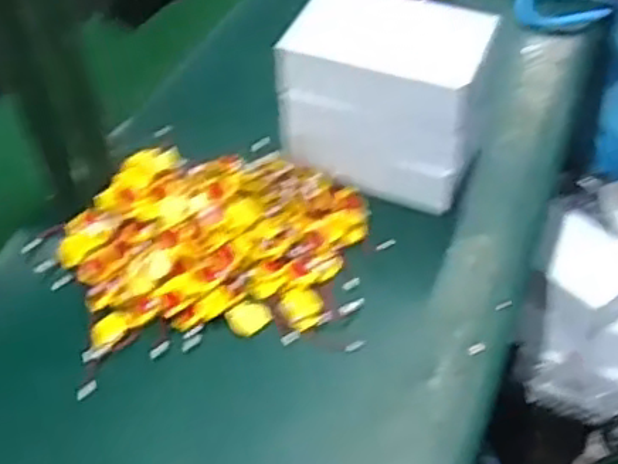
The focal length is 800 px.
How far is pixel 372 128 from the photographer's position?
58.4 cm

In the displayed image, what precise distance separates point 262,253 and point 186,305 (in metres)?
0.066

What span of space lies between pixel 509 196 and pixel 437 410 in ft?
0.667

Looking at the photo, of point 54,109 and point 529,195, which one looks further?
point 529,195

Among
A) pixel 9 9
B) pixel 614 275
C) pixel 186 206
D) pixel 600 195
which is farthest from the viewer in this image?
pixel 600 195

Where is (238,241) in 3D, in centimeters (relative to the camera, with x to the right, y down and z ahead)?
(-4.9, 0.7, 57.6)

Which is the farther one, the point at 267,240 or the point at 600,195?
the point at 600,195

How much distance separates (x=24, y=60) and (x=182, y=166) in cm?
14.8

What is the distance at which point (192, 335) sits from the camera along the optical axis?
532mm

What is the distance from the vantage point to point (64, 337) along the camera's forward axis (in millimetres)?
539

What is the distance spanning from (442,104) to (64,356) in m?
0.302

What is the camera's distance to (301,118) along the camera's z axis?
0.601 m

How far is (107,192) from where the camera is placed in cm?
60.2

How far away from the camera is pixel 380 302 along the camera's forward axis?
550 mm

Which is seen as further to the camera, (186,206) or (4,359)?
(186,206)

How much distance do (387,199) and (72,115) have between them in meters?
0.235

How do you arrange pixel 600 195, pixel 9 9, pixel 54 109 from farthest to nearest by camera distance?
pixel 600 195 > pixel 54 109 > pixel 9 9

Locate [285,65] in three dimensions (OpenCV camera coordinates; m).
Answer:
(-0.016, -0.120, 0.574)

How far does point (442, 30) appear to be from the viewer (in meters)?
0.570

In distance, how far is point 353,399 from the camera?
1.644ft

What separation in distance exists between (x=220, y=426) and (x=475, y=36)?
32.0cm

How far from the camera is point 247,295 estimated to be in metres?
0.555

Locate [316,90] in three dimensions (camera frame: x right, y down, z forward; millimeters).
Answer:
(6, -104, 580)
